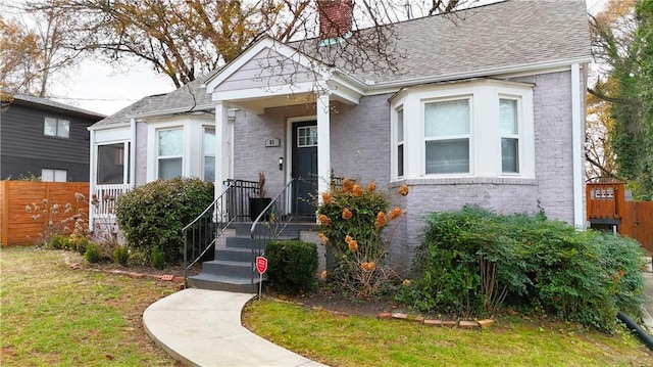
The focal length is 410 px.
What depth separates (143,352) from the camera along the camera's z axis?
424 centimetres

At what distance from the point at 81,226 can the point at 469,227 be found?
1008cm

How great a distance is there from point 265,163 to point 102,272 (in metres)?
4.06

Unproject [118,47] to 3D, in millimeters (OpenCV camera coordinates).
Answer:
(-8658, -5659, 16891)

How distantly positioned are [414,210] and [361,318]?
8.73 ft

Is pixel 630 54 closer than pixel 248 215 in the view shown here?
No

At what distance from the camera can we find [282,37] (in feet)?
41.3

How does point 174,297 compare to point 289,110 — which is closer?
point 174,297

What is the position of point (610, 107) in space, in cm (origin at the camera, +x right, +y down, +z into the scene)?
(1481, -393, 2111)

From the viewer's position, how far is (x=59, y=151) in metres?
19.6

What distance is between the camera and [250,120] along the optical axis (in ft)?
32.6

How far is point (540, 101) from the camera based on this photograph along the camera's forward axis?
728 centimetres

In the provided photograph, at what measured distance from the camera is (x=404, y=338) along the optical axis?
15.2 feet

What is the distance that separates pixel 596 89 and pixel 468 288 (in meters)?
21.4

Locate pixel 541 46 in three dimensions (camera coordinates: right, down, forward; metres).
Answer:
(4.02, -2.56, 7.58)

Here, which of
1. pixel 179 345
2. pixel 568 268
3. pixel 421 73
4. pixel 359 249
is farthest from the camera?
pixel 421 73

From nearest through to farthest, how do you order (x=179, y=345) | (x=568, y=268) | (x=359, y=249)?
(x=179, y=345) → (x=568, y=268) → (x=359, y=249)

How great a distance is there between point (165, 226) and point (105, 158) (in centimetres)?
630

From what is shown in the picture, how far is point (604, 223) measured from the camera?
38.1 ft

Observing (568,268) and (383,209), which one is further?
(383,209)

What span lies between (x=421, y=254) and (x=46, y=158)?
19.5m

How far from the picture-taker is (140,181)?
11.5 meters

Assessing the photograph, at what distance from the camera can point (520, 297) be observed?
5852 millimetres
